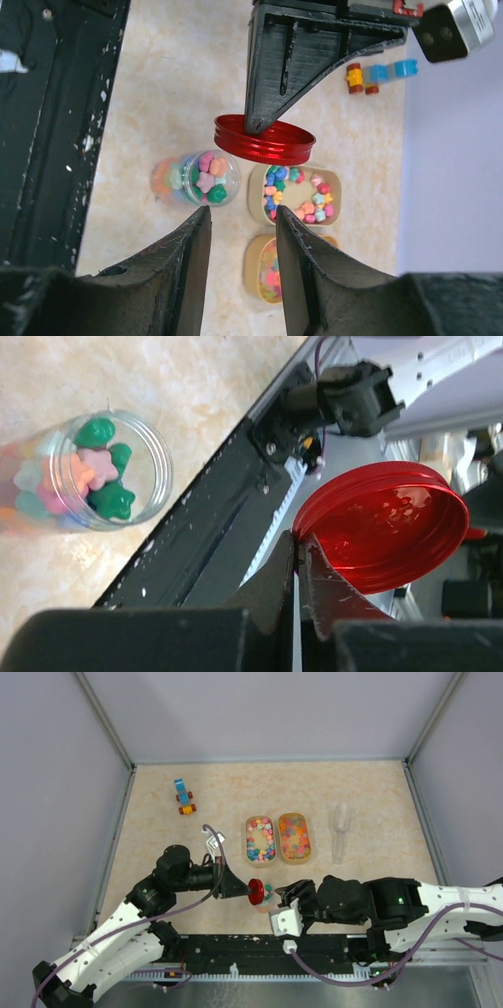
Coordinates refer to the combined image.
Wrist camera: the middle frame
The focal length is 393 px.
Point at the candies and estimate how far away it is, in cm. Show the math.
Location: (101, 466)
Opposite edges: (93, 449), (104, 483)
Apparent span = sqrt((104 - 93)^2 + (483 - 449)^2) = 36 px
True span ≈ 2.0 cm
Depth = focal length * true span / apparent span = 393 * 2.0 / 36 = 21.8 cm
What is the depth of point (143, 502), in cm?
22.7
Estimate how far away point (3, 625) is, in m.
0.249
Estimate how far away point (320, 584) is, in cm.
9.3
